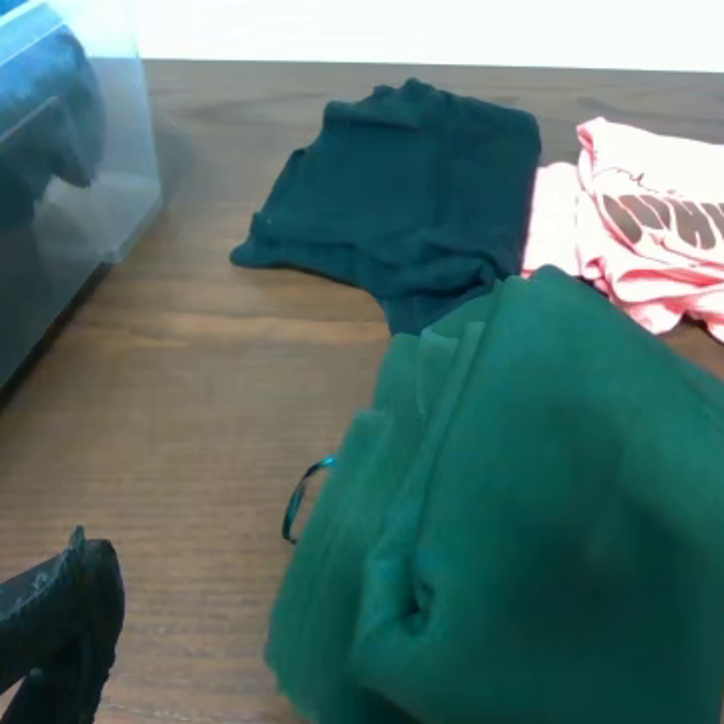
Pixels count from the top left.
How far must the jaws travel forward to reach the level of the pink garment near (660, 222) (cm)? 25.0
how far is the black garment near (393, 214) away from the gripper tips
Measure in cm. 29.4
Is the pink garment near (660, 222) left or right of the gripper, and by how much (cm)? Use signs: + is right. +10.6
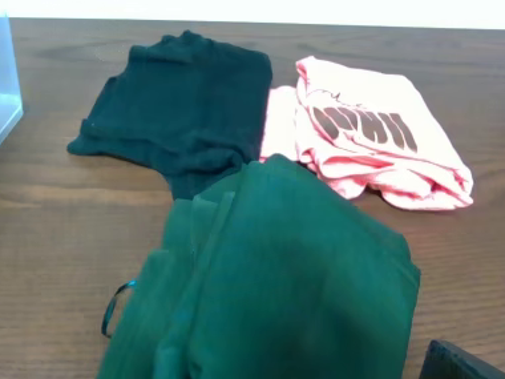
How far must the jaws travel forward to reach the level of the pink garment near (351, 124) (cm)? 25.2
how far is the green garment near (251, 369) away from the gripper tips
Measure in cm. 8.1
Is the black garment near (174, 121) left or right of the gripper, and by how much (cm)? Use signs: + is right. -3.0
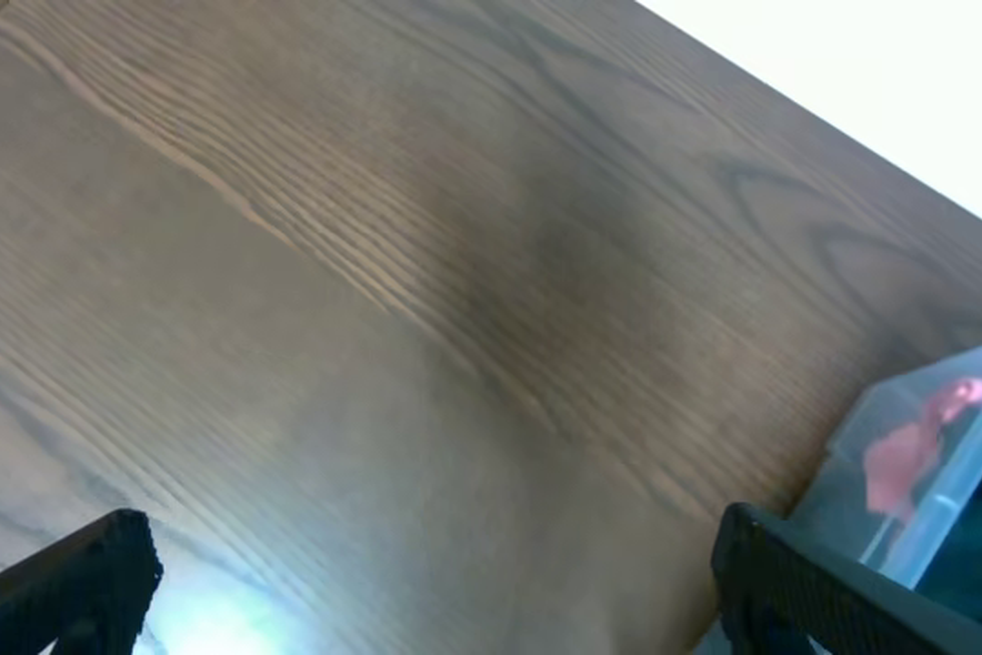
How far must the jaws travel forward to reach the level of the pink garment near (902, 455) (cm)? 19.8
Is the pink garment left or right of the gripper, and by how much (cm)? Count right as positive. +27.7
